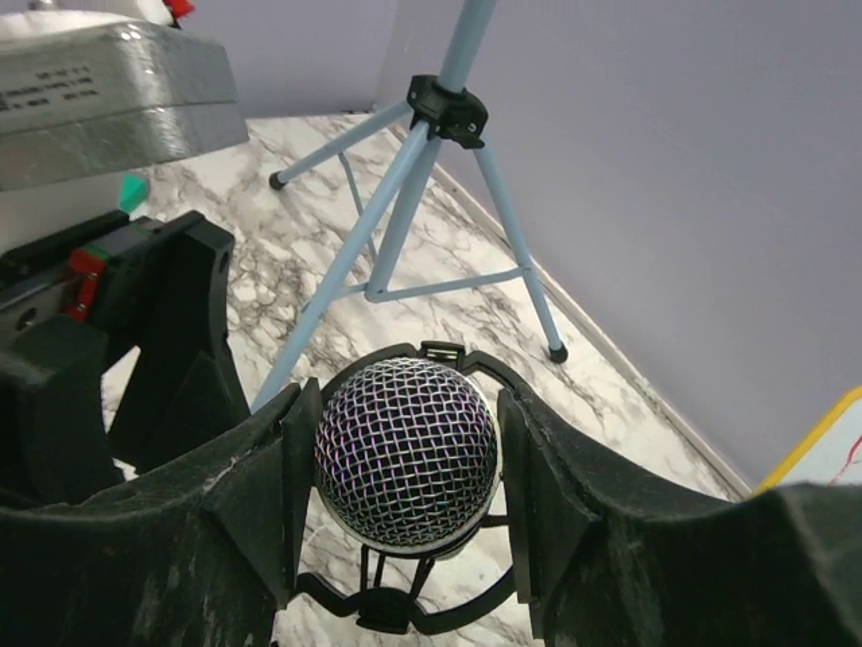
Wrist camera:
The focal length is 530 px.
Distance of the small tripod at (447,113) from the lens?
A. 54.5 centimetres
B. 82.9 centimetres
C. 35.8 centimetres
C. 35.8 centimetres
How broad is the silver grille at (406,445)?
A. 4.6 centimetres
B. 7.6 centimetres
A. 4.6 centimetres
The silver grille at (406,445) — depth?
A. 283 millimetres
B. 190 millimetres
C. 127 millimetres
C. 127 millimetres
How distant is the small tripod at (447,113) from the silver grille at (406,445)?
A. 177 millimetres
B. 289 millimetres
B. 289 millimetres
